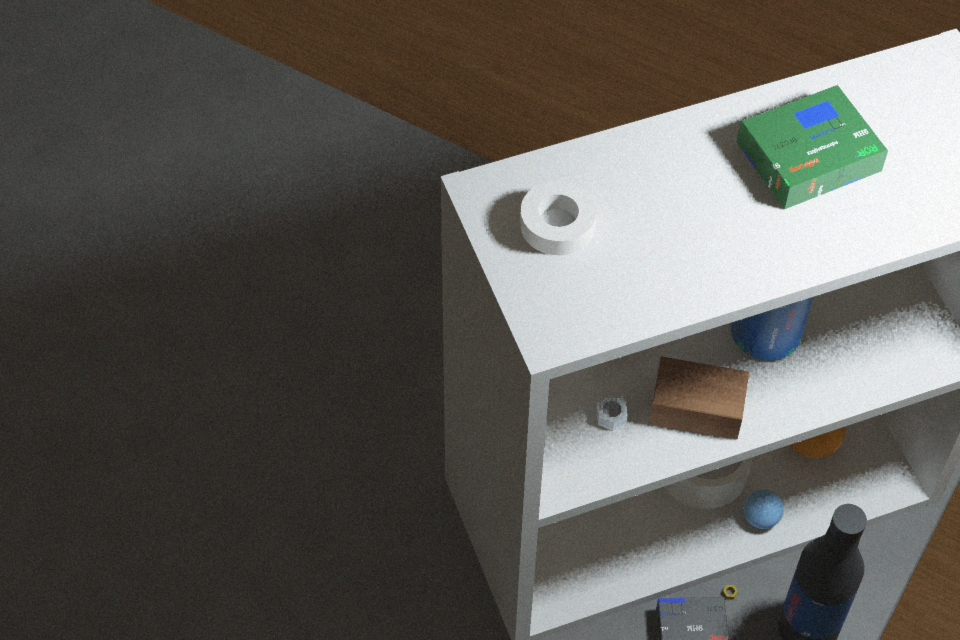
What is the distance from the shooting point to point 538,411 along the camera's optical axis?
1.412 meters

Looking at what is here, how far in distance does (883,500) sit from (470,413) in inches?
19.10

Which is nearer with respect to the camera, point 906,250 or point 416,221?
point 906,250

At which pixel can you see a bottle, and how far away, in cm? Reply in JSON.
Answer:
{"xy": [825, 580], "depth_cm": 165.9}

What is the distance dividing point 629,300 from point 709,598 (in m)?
0.493

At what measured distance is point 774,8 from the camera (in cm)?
320.2

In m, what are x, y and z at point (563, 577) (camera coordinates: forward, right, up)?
(1.809, 0.083, -0.257)

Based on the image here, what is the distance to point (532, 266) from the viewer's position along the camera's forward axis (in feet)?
4.651

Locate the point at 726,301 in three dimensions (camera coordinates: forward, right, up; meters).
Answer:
(1.401, 0.190, 0.014)

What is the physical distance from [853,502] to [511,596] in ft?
1.273

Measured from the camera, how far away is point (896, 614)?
8.392ft

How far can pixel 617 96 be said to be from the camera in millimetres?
3085

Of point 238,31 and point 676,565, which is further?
point 238,31

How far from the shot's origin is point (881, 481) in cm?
187.3

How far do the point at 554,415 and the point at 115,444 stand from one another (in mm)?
531

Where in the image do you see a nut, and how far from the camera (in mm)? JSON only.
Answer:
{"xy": [614, 405], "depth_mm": 1626}

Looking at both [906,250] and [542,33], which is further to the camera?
[542,33]

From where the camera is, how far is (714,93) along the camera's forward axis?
121.70 inches

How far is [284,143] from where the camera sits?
7.002ft
